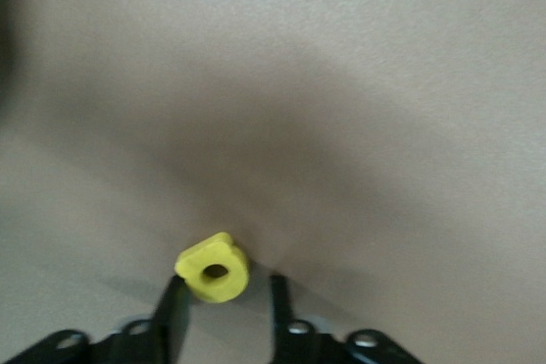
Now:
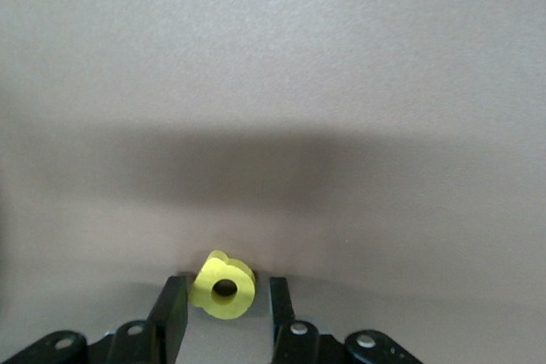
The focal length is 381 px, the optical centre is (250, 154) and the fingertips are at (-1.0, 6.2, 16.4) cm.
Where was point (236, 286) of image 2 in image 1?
[229, 270]
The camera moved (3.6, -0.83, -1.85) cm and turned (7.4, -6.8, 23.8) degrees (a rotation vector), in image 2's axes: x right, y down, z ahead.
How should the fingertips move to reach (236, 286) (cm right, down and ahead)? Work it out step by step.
Match in image 1: (229, 270)
Lens distortion: small
Without the rotation = (229, 270) rotated by (-7.4, 6.8, -23.8) degrees = (335, 315)
Parallax in x = 335 − 236 = 99 px
Pixels from centre = 335 − 250 = 85 px
Depth = (focal length × move right − pixels from centre × move ahead) / parallax = (381 × 3.6 − 85 × (-1.85)) / 99 = (1371.6 − (-157.25)) / 99 = 1528.85 / 99 = 15.4 cm
Right of the camera = (x − centre x) × depth / focal length = (236 − 250) × 15.4 / 381 = -0.6 cm
Down from the camera = (y − centre y) × depth / focal length = (286 − 154) × 15.4 / 381 = 5.3 cm
Offset = (right, down, depth) − fingertips = (-0.6, 5.3, 15.4) − (-1.0, 6.2, 16.4) = (0.4, -0.9, -1.0) cm
Would the fingertips close on that exact spot? yes
